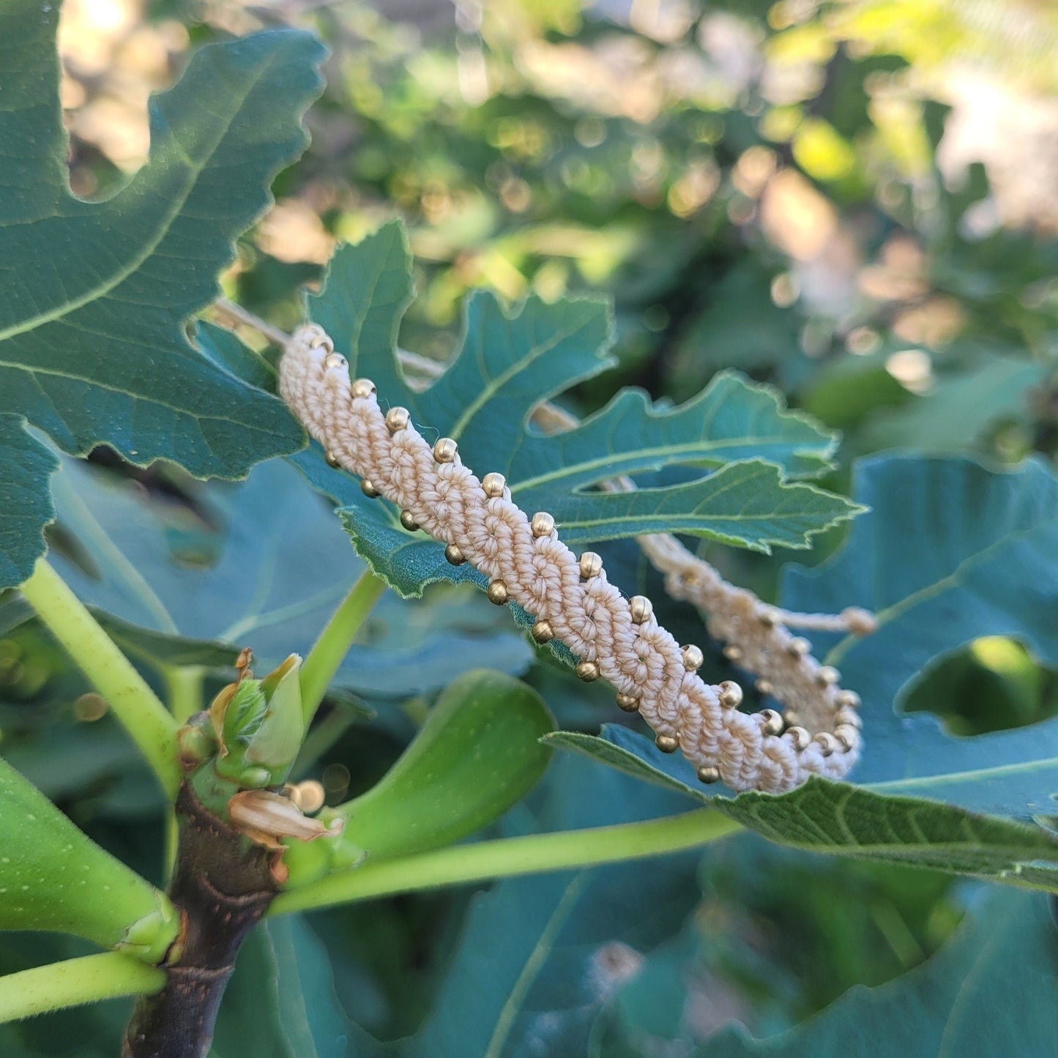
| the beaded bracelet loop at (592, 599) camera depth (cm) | 13 |
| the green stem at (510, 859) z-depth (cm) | 14 |
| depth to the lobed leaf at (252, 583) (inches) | 8 |
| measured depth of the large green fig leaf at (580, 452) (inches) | 6 |
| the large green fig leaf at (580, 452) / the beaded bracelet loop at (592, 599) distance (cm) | 3 |
